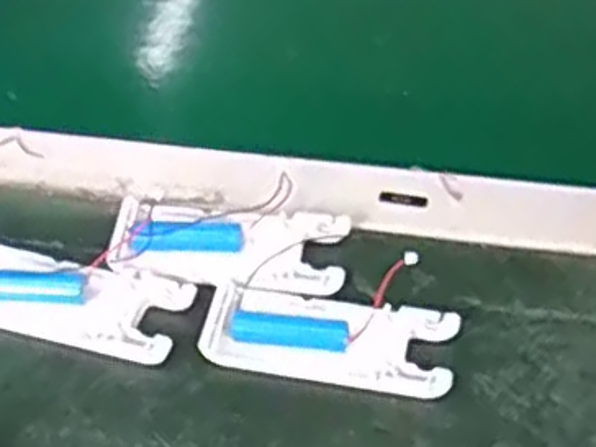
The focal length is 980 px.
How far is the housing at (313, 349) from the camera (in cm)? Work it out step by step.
Edges: (199, 335), (451, 370)
True span ≈ 10.9 cm
Apparent span = √((451 − 199)² + (370 − 335)²) = 254 px
Distance from the camera = focal length × true span ÷ apparent span = 980 × 10.9 ÷ 254 = 42.1 cm
